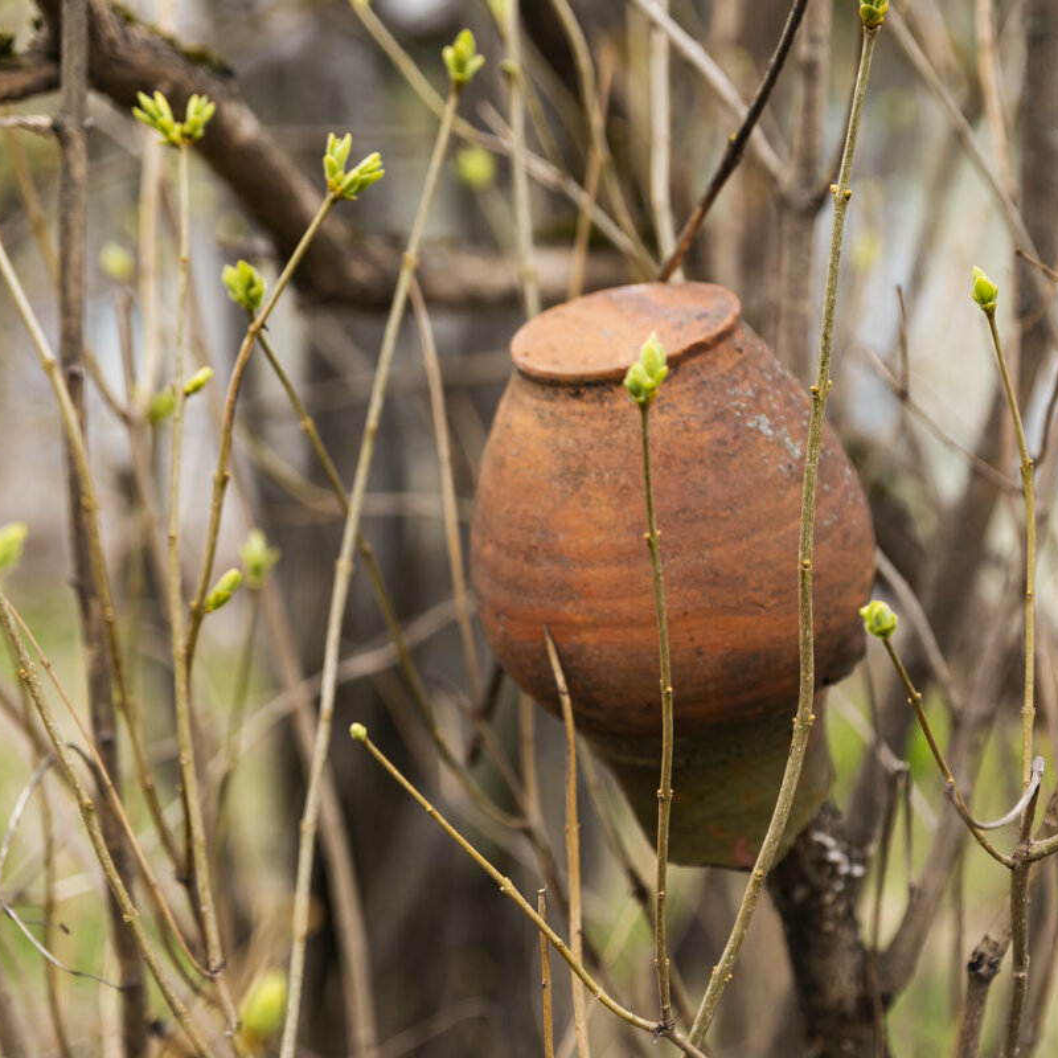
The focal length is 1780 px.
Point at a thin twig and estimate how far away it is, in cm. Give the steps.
Position in the image: (807, 564)
Edges: (696, 1040), (870, 32)
Span in pixels = sqrt((870 - 696)**2 + (1040 - 32)**2) = 1023 px
True span ~ 36.2 cm
Distance from the camera = focal length * true span / span in pixels = 1780 * 36.2 / 1023 = 63.0 cm
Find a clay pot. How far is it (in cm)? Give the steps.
Position in the image: (704, 536)
Edges: (609, 294), (742, 865)
Span in pixels = sqrt((742 - 609)**2 + (865 - 294)**2) = 586 px
True span ~ 23.7 cm
Distance from the camera = focal length * true span / span in pixels = 1780 * 23.7 / 586 = 72.0 cm
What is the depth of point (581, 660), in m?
0.71
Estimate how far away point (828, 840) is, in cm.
83.7
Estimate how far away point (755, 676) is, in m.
0.71
